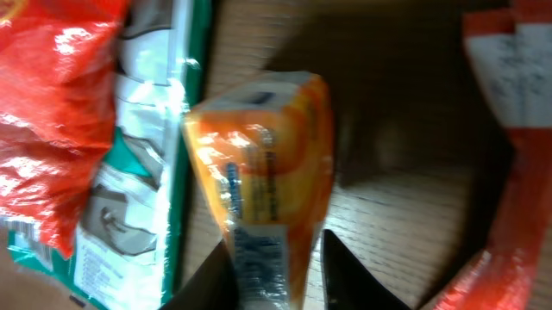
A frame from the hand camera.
Question: For the gripper to line up with the red snack bag at (58, 33), what vertical move in the gripper's own frame is needed? Answer in centimeters.
Answer: up by 7.0

Question: Is it an upward or downward move in the gripper's image to point at the small glossy orange packet at (260, 129)?
Answer: up

Question: I need the approach-axis distance from the fingertips to the red snack bag at (58, 33). Answer in centimeters.
Answer: 0.6

Question: Which side would I find the red snack bag at (58, 33) on relative to my fingers, left or right?
Answer: left

